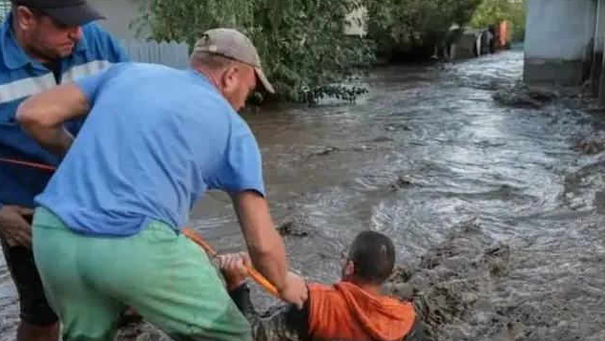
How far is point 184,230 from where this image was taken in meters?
3.18

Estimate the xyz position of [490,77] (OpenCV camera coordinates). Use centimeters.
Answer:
(511, -252, 2240)

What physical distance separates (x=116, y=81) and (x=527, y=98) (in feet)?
47.4

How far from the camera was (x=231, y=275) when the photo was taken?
3989mm

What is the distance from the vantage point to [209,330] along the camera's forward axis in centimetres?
273

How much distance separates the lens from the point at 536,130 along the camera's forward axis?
41.3 feet

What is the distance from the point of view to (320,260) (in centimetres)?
611

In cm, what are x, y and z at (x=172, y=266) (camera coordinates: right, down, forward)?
(-42, 31, 262)

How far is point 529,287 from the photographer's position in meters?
5.46

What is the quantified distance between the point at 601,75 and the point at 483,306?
12002 millimetres

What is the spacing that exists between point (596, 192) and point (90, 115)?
6659 mm

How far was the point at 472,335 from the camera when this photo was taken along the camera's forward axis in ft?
15.2

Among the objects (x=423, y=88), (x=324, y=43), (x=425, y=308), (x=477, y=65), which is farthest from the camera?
(x=477, y=65)

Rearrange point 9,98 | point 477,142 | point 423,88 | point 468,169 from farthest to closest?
1. point 423,88
2. point 477,142
3. point 468,169
4. point 9,98

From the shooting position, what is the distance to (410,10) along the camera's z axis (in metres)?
28.0

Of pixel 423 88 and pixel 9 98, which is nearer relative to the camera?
pixel 9 98

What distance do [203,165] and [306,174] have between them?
21.8 ft

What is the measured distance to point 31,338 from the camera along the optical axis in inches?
152

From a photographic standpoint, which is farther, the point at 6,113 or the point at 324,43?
the point at 324,43

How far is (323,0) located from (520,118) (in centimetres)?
405

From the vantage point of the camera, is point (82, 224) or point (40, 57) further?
point (40, 57)

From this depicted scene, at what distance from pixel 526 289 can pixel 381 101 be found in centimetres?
1134

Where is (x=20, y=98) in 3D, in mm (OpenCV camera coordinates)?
(-1166, -296, 3392)
